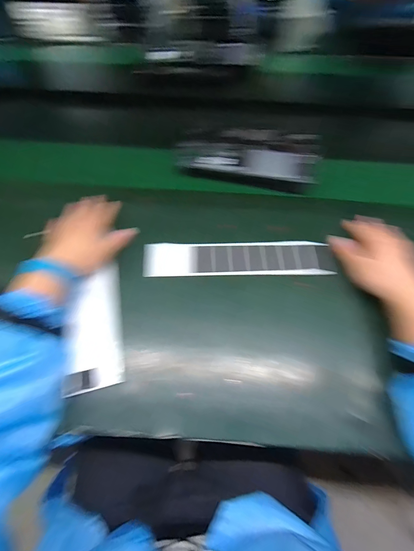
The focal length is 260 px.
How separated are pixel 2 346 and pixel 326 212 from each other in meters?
0.507

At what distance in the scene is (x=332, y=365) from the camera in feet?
1.162

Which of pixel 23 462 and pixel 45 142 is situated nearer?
pixel 23 462

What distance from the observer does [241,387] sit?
0.366 m

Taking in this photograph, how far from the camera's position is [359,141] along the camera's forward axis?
0.770m

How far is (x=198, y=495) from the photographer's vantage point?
0.401 m

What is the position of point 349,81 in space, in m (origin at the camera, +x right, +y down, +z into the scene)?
(0.594, -0.810, 1.100)

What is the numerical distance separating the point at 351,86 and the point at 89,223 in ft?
4.163

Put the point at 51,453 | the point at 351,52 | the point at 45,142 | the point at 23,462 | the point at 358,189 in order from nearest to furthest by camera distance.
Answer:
1. the point at 23,462
2. the point at 51,453
3. the point at 358,189
4. the point at 45,142
5. the point at 351,52

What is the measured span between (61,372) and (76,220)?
0.763 feet

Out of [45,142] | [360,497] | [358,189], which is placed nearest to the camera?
[358,189]

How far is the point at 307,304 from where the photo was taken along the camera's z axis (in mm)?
386

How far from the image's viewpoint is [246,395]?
362 millimetres

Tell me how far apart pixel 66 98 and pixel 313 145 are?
0.626 m

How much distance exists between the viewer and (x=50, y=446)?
30.4cm

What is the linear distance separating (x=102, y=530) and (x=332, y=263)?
1.632 ft

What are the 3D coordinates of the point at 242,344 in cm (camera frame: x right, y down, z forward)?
(5.2, 10.1, 39.0)

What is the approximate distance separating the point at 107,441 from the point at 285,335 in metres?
0.380

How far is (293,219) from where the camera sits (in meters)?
0.485

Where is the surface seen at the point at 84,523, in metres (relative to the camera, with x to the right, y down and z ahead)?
(-0.169, 0.343, 0.365)

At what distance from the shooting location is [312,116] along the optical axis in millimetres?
783

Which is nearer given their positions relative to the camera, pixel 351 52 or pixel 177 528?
pixel 177 528

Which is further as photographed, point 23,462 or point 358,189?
point 358,189
